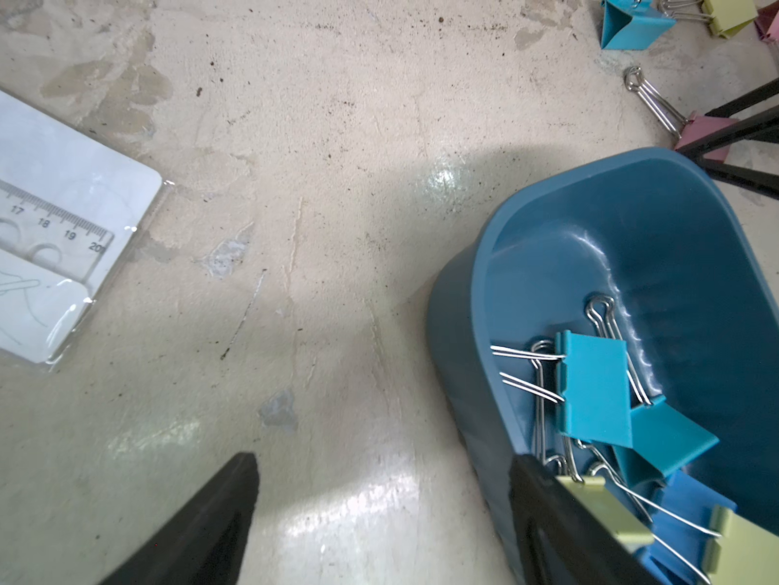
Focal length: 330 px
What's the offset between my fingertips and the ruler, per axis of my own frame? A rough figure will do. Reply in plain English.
Looks like 6 inches to the left, 2 inches up and 2 inches forward.
